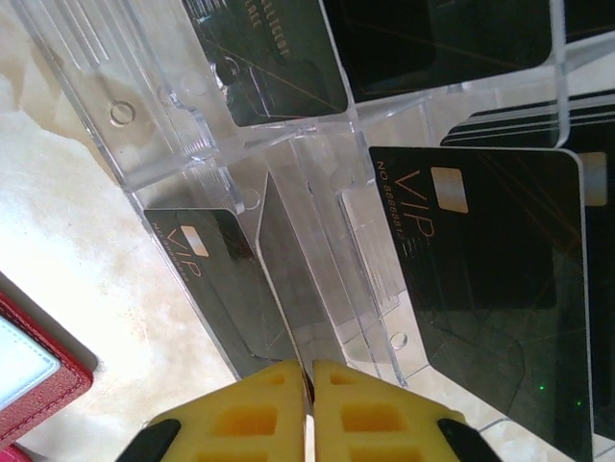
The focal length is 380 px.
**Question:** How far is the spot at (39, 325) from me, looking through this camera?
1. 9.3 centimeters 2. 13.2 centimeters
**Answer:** 2

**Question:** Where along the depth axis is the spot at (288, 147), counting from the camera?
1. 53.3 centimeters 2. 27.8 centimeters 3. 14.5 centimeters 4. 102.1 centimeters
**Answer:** 3

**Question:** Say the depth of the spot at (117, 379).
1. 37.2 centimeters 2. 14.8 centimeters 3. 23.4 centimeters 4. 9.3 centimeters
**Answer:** 2

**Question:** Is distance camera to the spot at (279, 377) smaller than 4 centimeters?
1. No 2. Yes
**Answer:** 1

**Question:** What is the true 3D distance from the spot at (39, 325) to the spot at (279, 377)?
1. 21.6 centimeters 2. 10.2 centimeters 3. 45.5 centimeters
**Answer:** 2

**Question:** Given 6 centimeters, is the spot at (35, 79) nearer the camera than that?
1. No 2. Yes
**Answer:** 1

